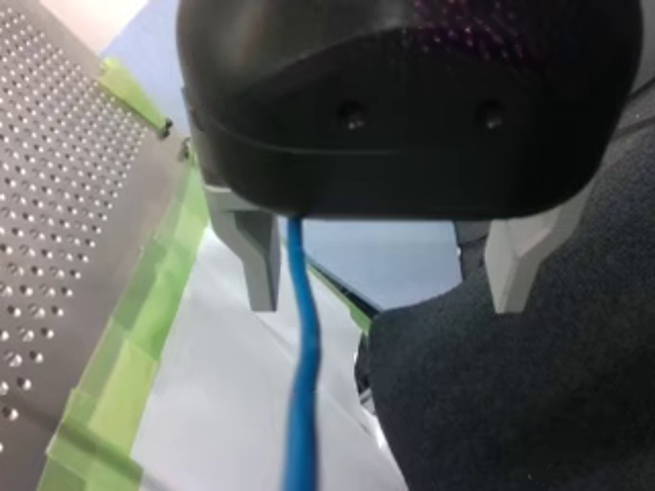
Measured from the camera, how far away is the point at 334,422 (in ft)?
1.879

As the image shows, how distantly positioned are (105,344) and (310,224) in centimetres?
50.1

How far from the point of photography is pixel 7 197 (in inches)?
15.07

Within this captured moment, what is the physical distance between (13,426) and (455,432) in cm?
45.6

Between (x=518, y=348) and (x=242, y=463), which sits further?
(x=518, y=348)

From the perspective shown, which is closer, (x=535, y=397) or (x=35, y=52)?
(x=35, y=52)

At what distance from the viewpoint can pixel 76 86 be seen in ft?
1.864

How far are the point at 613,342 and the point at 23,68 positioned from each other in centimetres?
56.8

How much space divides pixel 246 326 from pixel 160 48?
19.11 inches

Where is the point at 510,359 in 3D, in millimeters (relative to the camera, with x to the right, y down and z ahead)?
(190, 118, 639)

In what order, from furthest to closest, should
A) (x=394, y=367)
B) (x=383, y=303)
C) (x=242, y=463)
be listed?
1. (x=383, y=303)
2. (x=394, y=367)
3. (x=242, y=463)

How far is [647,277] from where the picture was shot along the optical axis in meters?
0.594

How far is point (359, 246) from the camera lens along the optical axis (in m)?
0.898

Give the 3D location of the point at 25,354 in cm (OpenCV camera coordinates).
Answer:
(-15.0, 5.4, 31.2)

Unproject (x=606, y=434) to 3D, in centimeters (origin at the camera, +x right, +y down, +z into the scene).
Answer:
(25.0, 17.0, 54.9)

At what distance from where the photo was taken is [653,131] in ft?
2.377

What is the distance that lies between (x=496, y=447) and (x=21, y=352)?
0.451 m

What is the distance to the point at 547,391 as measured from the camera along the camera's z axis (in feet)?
1.963

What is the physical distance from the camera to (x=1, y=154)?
408 mm

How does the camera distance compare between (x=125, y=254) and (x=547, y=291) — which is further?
(x=547, y=291)

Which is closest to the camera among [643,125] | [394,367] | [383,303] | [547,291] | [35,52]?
[35,52]

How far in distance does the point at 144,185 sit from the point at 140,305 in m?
0.161

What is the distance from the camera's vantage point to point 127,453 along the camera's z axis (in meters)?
0.322
